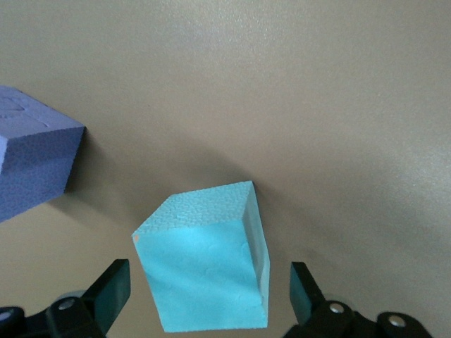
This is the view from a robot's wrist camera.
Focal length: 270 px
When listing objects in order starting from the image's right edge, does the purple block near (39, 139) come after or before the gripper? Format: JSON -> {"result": "after"}
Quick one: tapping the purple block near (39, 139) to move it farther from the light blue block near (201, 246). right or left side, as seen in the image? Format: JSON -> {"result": "right"}
